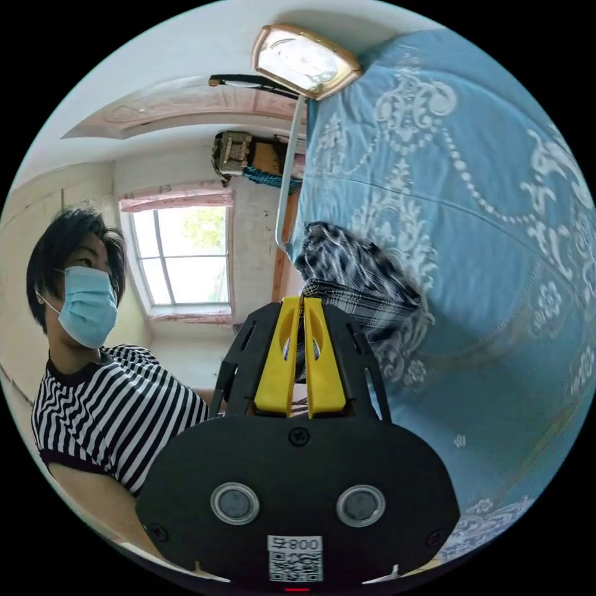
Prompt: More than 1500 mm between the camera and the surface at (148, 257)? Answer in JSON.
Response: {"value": true}

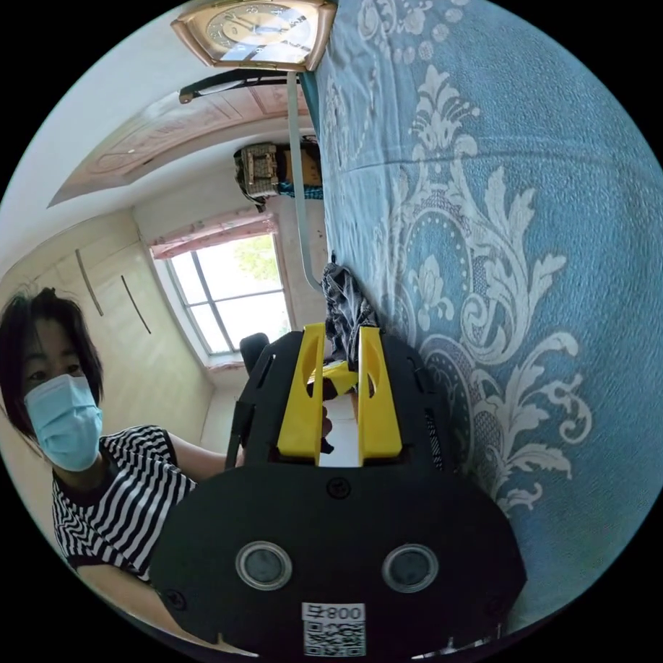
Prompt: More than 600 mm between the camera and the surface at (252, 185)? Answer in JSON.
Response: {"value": true}

